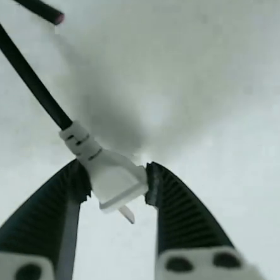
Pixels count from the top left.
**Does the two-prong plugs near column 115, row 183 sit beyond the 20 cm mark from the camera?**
nope

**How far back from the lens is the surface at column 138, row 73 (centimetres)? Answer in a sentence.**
The estimated depth of the surface at column 138, row 73 from the camera is 12.2 cm.

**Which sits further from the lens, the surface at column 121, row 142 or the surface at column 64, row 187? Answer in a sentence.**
For the surface at column 64, row 187 versus the surface at column 121, row 142, the deeper object is the surface at column 121, row 142.

